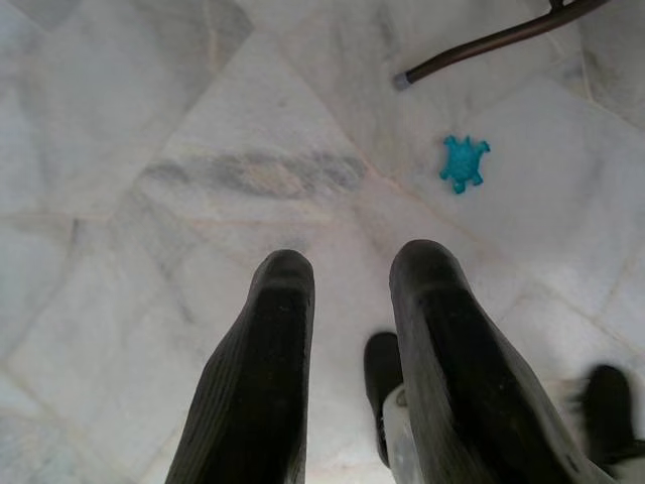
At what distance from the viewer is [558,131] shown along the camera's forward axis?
0.622 m

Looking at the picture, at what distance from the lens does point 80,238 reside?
676 mm

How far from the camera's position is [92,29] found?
750mm

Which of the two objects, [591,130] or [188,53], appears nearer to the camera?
[591,130]

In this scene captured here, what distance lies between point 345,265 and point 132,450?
1.422 ft

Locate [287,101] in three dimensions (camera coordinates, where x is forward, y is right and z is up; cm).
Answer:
(66.9, -6.1, 23.2)

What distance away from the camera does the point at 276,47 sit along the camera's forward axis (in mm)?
686

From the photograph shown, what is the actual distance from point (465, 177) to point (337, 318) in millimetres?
285

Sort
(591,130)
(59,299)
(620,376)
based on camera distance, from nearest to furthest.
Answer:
(620,376) < (591,130) < (59,299)

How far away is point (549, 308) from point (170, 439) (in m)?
0.600

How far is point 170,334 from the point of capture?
639mm

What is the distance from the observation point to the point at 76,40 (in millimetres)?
752

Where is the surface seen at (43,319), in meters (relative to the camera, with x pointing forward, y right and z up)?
(0.666, -0.461, -0.126)

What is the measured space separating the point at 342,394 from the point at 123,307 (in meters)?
0.373

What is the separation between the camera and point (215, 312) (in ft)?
2.088

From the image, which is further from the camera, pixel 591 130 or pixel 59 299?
pixel 59 299

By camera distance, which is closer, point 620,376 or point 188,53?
point 620,376

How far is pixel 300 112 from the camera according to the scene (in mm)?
665

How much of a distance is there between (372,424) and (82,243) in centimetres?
54.7

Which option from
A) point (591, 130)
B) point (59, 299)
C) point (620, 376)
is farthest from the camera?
point (59, 299)

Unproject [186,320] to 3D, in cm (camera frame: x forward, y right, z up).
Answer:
(63.9, -21.6, -12.2)

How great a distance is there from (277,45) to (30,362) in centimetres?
66.1

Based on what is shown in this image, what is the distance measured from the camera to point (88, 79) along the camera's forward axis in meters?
0.727
